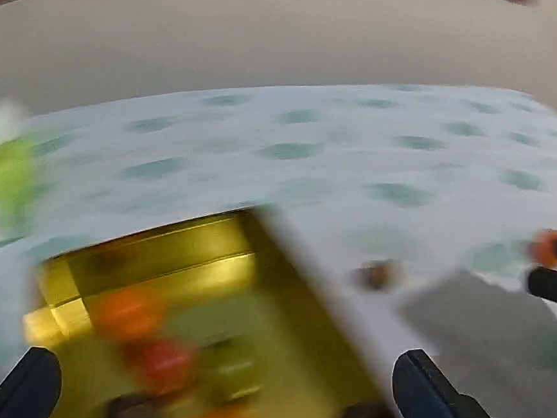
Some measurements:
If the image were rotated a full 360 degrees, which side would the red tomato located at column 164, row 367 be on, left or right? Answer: left
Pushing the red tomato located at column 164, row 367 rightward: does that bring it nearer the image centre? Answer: yes
